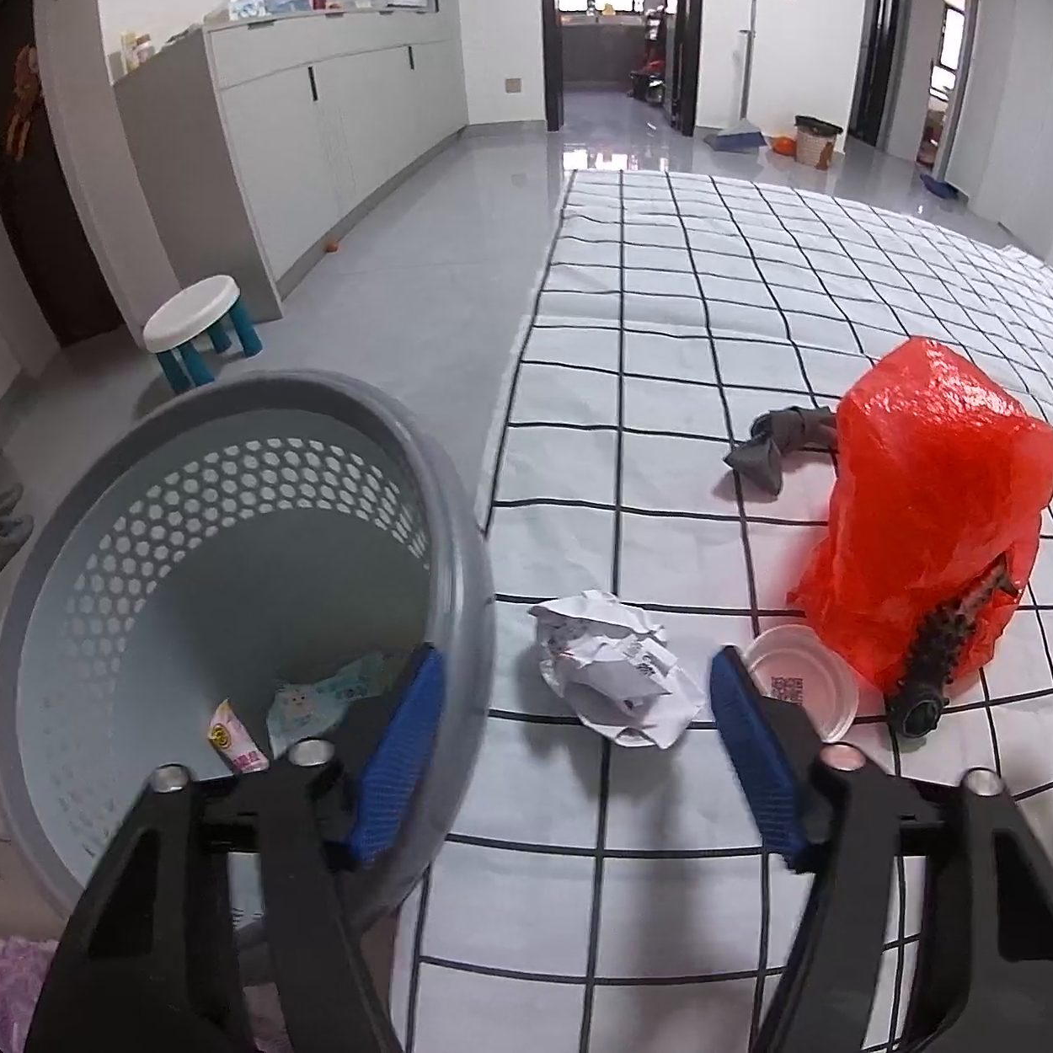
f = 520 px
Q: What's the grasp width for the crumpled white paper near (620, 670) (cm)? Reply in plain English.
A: In reality, the crumpled white paper near (620, 670) is 3.3 centimetres wide.
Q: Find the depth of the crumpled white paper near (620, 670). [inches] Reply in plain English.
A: In this image, the depth of the crumpled white paper near (620, 670) is roughly 5.0 inches.
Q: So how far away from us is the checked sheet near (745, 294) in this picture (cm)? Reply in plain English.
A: In this image, the depth of the checked sheet near (745, 294) is roughly 28.3 centimetres.
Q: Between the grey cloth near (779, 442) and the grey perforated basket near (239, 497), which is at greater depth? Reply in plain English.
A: Of the grey cloth near (779, 442) and the grey perforated basket near (239, 497), the camera is farther from the grey perforated basket.
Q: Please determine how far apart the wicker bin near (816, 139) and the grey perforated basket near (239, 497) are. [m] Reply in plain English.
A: The straight-line distance between the wicker bin near (816, 139) and the grey perforated basket near (239, 497) is 2.902 metres.
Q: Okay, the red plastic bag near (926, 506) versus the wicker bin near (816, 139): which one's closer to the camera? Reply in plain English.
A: Of the red plastic bag near (926, 506) and the wicker bin near (816, 139), the shallower in depth is the red plastic bag.
